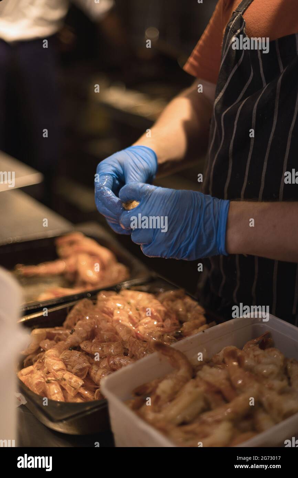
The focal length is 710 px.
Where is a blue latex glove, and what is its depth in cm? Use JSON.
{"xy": [182, 222], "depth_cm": 116.2}
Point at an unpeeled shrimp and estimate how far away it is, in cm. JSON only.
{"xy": [102, 348], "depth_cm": 114.6}
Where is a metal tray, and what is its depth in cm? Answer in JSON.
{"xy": [91, 409], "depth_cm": 100.6}
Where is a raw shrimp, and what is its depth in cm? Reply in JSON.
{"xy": [172, 378], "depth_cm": 94.8}
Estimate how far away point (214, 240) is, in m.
1.155
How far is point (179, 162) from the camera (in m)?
1.499
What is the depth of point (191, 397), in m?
0.913
